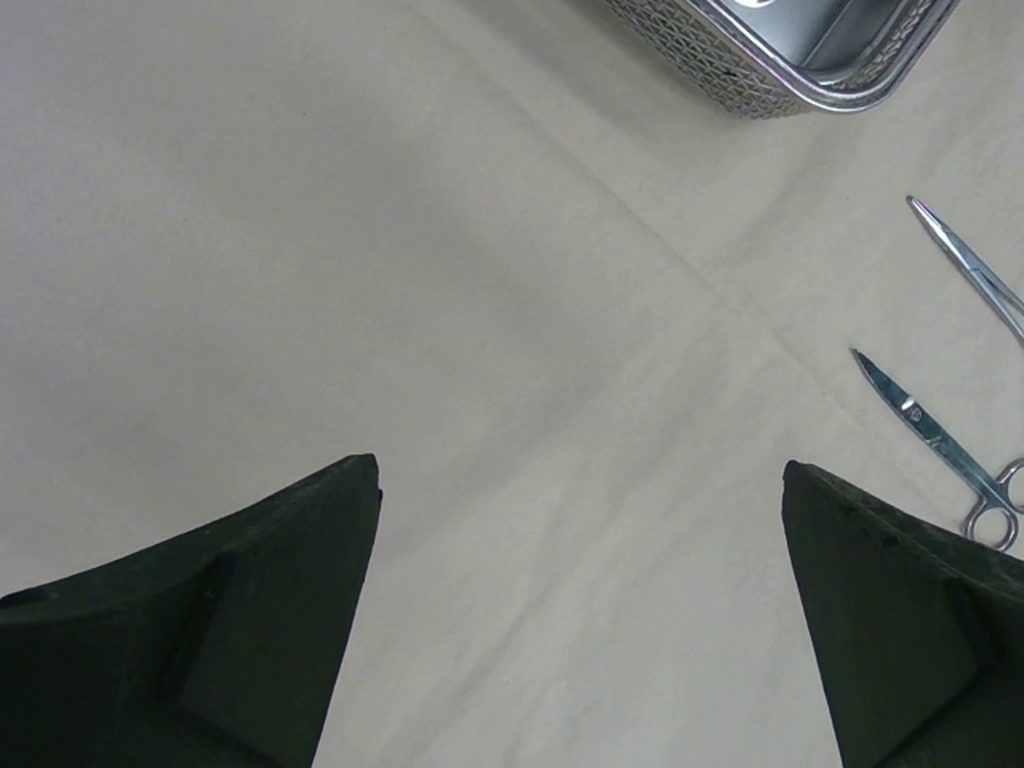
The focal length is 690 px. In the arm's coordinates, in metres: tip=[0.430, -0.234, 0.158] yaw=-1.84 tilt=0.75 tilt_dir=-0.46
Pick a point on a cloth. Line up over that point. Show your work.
Cloth: pixel (319, 231)
Spot straight below the gripper: (527, 385)
Error right in the image: about -0.077 m
Error up in the image: about 0.061 m
Image right, in the arm's axes = (cos(yaw), sin(yaw)) = (cos(-1.84), sin(-1.84)) = (-0.266, -0.964)
Image up, in the arm's axes = (-sin(yaw), cos(yaw)) = (0.964, -0.266)
Move = error right * image right + error up * image up = -0.077 * (-0.266, -0.964) + 0.061 * (0.964, -0.266) = (0.079, 0.058) m
New position = tip + move = (0.430, -0.234) + (0.079, 0.058) = (0.509, -0.176) m
Distance to move = sqrt(0.079^2 + 0.058^2) = 0.098 m
Lined up before the move (within 0.02 m)? 0.098 >= 0.02, so no
